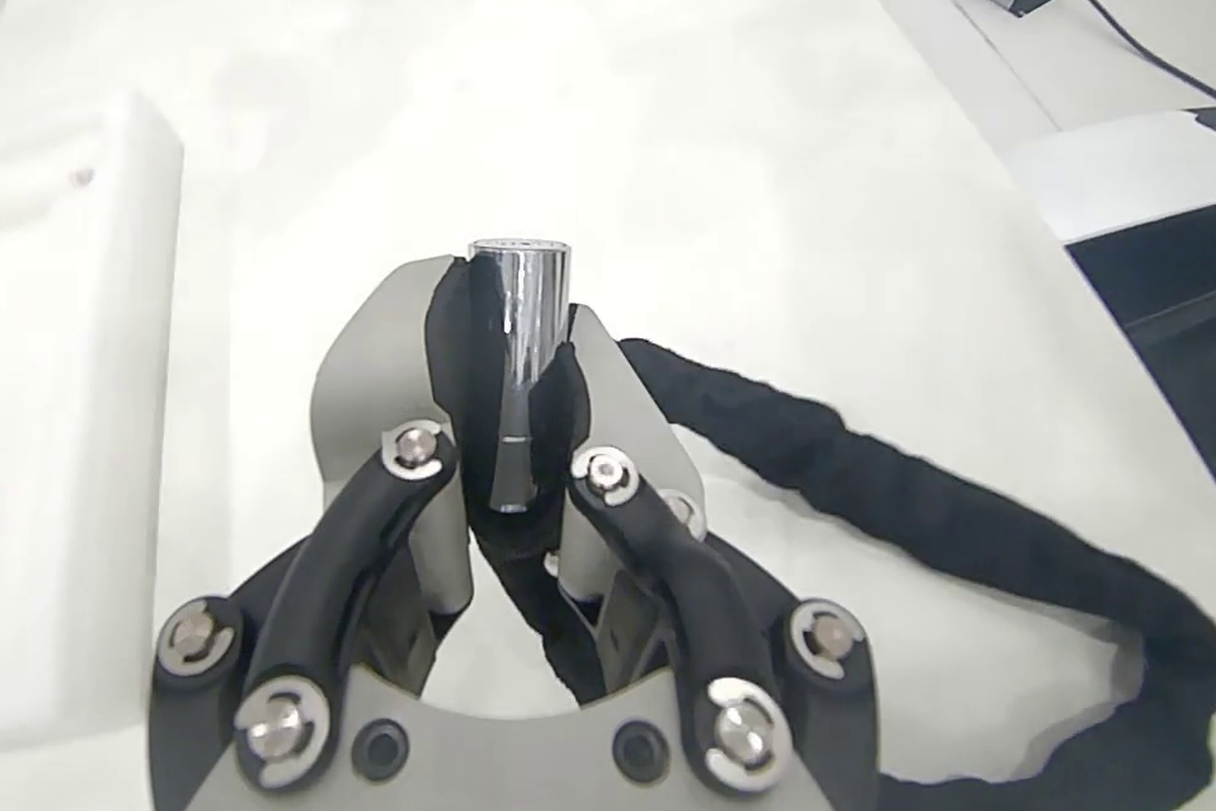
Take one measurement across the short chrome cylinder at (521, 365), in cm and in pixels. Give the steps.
Physical span ~ 5.1 cm
Opposite edges: (521, 239), (521, 510)
Apparent span = 510 - 239 = 271 px
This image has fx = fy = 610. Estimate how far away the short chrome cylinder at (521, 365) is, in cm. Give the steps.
Distance from the camera = focal length * physical span / apparent span = 610 * 5.1 / 271 = 11.5 cm
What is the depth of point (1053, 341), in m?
0.23
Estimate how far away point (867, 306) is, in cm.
25.3
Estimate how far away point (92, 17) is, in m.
0.44
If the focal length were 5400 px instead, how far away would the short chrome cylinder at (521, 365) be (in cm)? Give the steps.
Distance from the camera = focal length * physical span / apparent span = 5400 * 5.1 / 271 = 101.6 cm
